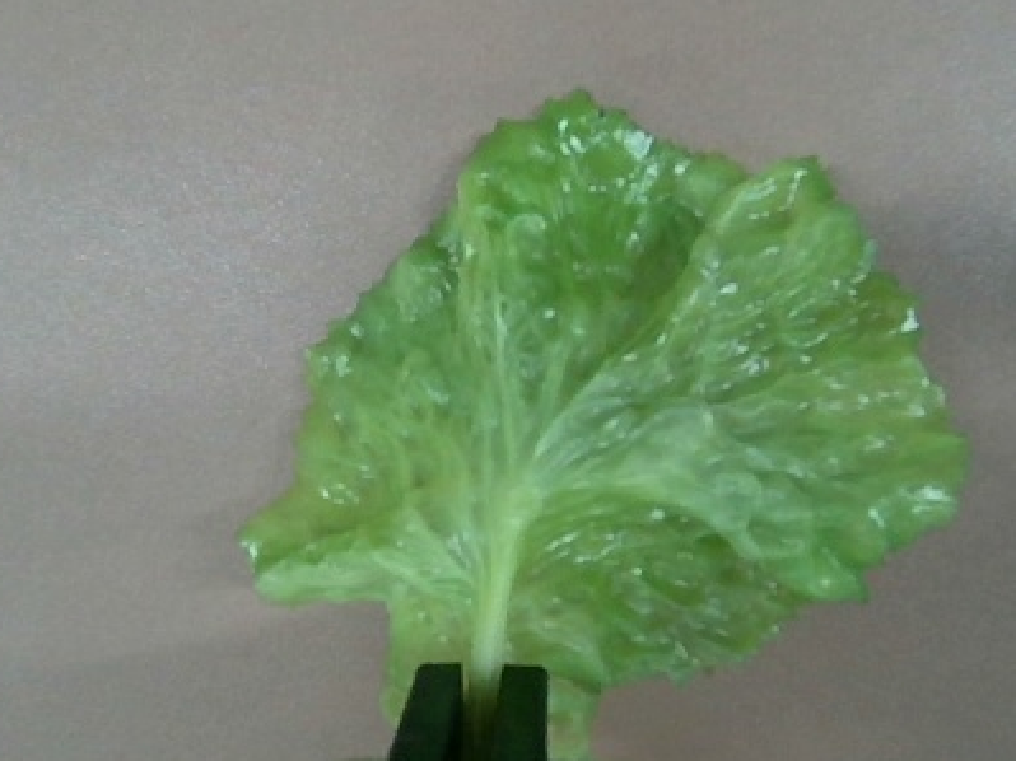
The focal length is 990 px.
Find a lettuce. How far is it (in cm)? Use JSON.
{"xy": [625, 421], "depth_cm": 16.7}
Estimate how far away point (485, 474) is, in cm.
16.7
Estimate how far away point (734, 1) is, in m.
0.195
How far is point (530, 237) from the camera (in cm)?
17.7
